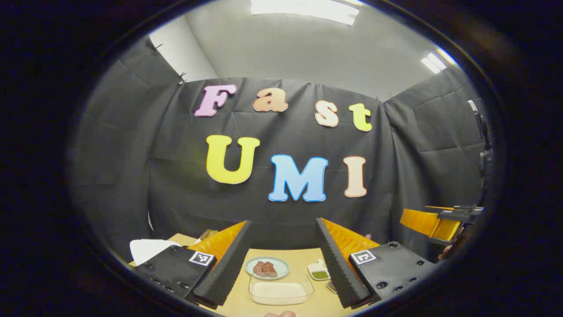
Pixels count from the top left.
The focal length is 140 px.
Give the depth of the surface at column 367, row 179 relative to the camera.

About 80.6 cm.

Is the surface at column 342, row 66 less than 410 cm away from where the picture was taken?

Yep.

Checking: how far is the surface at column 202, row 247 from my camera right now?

About 7.8 cm.

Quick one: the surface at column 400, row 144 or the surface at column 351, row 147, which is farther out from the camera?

The surface at column 351, row 147.

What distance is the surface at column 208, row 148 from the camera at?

About 86.6 cm.

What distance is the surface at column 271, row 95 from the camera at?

About 98.7 cm.

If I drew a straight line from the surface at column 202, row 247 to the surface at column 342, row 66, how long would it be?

About 293.8 cm.

